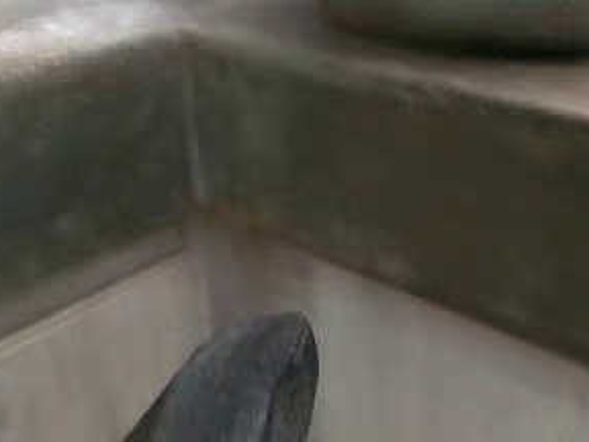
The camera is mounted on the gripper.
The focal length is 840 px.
How far does the camera sit from the spot at (528, 322) in millimetres? Return JSON.

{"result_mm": 263}

Of the two, the spot at (522, 332) and the spot at (262, 436), which is closest to the camera? Return JSON.

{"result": "spot at (262, 436)"}

In terms of distance to the camera, which is greater: the spot at (516, 164) or the spot at (277, 152)? Return JSON.

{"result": "spot at (277, 152)"}

How far from the camera would you say the spot at (54, 238) is in millimetres? Return JSON.

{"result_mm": 322}

How far apart are the spot at (54, 238) and the spot at (528, 322) in real space, point to point in millimetres? Return JSON.

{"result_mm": 176}

What is the distance between the spot at (262, 436) and the spot at (522, 332), measured point to point in millimetres? Return JSON.

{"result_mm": 215}

I'm wondering how far the spot at (401, 179) is from the spot at (516, 164). In millimetres, please. Return JSON.

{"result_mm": 46}

